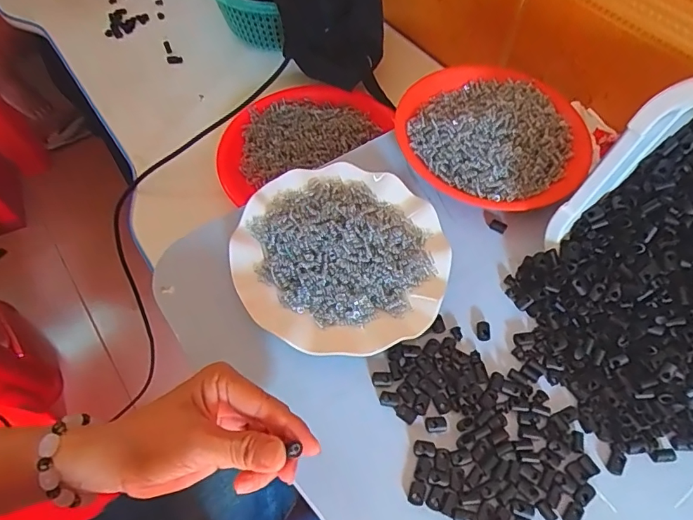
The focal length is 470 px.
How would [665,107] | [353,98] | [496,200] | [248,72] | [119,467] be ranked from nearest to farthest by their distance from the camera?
1. [119,467]
2. [665,107]
3. [496,200]
4. [353,98]
5. [248,72]

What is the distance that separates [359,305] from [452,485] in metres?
0.147

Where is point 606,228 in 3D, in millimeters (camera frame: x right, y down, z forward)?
(211, -26, 382)

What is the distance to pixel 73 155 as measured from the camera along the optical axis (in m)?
1.319

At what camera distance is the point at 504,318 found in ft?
1.321

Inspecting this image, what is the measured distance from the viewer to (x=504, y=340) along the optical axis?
392 mm

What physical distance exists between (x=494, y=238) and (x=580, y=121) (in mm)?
170

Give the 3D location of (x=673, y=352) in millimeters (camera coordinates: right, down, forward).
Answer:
(247, 70, 356)

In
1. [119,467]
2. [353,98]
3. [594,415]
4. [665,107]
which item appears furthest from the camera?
[353,98]

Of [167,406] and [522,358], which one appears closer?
[167,406]

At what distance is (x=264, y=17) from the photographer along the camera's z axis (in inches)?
22.98

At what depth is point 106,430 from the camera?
28.5 centimetres

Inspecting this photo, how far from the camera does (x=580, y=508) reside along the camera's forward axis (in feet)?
1.076

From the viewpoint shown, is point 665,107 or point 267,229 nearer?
point 665,107

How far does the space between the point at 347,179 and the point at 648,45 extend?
1.070ft

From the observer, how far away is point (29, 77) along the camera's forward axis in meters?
1.163

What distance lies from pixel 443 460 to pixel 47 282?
1.181 meters

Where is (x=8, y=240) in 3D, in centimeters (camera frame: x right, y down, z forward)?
(-83.1, -4.8, 114.1)

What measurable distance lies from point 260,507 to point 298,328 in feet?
0.724

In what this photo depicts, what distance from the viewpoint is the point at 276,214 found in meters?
0.416

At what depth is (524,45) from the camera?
54.0 centimetres

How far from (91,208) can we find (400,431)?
49.19 inches

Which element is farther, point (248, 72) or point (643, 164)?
point (248, 72)
